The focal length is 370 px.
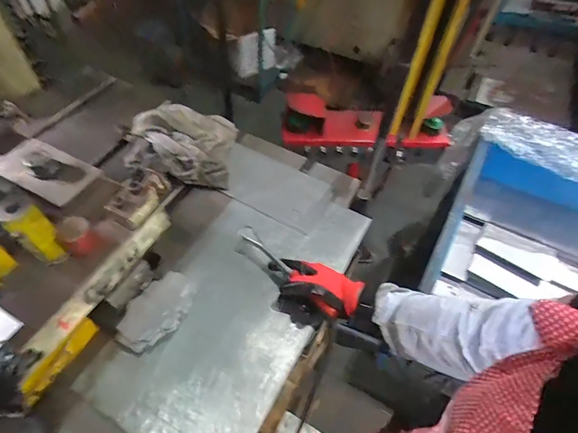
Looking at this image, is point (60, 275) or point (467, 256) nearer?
point (60, 275)

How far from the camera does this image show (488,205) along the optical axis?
1.535 meters

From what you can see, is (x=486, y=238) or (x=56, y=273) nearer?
(x=56, y=273)

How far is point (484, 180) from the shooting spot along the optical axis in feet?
4.997

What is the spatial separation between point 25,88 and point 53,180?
1.754ft

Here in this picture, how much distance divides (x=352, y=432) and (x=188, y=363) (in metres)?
0.996

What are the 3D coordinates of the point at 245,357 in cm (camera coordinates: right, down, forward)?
(-6.7, 21.7, 56.2)

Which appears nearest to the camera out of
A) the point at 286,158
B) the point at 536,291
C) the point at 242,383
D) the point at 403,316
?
the point at 403,316

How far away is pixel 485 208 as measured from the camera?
1.541m

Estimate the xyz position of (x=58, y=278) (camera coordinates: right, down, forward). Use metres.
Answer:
(-0.316, 0.086, 0.503)

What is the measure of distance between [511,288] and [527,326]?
1.333 metres

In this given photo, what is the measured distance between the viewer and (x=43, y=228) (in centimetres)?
46.4

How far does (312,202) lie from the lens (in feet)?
2.451

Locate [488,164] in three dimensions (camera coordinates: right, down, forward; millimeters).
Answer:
(800, -209, 1470)

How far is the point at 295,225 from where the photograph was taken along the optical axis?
69.5 cm

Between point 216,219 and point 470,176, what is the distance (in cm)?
121.3

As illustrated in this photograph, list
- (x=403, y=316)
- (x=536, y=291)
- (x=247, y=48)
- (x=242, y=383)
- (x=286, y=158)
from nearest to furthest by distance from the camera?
(x=403, y=316), (x=242, y=383), (x=286, y=158), (x=536, y=291), (x=247, y=48)

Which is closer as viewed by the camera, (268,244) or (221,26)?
(268,244)

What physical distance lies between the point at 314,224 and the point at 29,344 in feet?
1.534

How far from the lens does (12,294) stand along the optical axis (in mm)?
464

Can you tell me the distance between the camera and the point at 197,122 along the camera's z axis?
820 mm

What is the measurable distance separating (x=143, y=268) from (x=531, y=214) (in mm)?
1562

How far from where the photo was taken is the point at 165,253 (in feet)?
2.159
